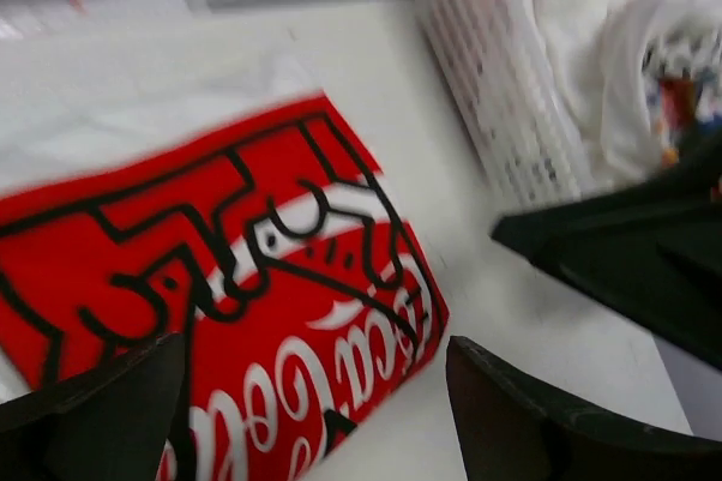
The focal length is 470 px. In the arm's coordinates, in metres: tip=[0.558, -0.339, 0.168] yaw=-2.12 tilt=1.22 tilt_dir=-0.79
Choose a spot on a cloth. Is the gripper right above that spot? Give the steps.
Cloth: pixel (257, 240)
Where the gripper would land: (218, 368)
Error right in the image ~ 0.023 m
Error up in the image ~ 0.074 m
Image right, in the arm's axes = (cos(yaw), sin(yaw)) = (cos(-2.12), sin(-2.12)) = (-0.522, -0.853)
Image up, in the arm's axes = (-sin(yaw), cos(yaw)) = (0.853, -0.522)
Move = error right * image right + error up * image up = 0.023 * (-0.522, -0.853) + 0.074 * (0.853, -0.522) = (0.051, -0.058) m
Goal = tip + move = (0.558, -0.339) + (0.051, -0.058) = (0.609, -0.397) m
Distance to move = sqrt(0.051**2 + (-0.058)**2) = 0.077 m
Lined up (within 0.02 m)? 0.077 >= 0.02, so no
